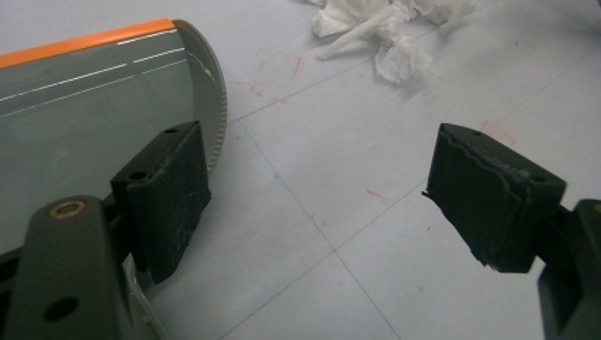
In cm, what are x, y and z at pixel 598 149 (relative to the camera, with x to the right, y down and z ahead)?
(21.9, -1.5, 22.4)

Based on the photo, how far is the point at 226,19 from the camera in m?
0.21

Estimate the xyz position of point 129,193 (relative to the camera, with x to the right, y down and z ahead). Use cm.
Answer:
(-3.9, 0.5, 7.0)

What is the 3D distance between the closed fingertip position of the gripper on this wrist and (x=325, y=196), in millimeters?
62

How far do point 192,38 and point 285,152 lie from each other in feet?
0.31

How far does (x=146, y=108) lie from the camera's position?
0.17m

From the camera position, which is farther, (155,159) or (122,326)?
(155,159)

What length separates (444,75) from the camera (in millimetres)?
230

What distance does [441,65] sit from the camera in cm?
23.4

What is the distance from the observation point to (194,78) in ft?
0.60

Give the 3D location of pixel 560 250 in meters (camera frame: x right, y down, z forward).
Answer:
(0.058, 0.018, 0.068)

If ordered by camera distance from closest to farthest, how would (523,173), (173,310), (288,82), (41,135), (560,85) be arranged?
(523,173)
(173,310)
(41,135)
(288,82)
(560,85)

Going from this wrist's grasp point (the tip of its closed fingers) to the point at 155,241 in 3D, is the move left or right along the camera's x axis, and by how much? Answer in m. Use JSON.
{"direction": "left", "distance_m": 0.040}

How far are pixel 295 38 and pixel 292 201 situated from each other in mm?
125

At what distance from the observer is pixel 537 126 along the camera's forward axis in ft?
0.73

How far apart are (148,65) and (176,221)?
141 millimetres

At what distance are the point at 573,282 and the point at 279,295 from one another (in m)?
0.11

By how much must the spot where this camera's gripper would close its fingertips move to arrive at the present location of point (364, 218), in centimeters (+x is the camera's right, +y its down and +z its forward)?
(3.0, 3.1, 5.6)

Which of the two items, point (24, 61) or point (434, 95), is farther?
point (434, 95)

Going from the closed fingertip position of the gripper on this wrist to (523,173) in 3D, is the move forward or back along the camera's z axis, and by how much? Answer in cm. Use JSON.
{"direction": "back", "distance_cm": 3.3}

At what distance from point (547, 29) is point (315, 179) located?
0.970 ft

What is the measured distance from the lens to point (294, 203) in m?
0.16

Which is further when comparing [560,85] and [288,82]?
[560,85]

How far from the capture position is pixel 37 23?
183 mm

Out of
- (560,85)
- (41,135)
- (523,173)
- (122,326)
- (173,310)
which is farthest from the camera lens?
(560,85)

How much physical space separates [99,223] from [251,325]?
0.09 metres

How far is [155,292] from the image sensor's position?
130 mm
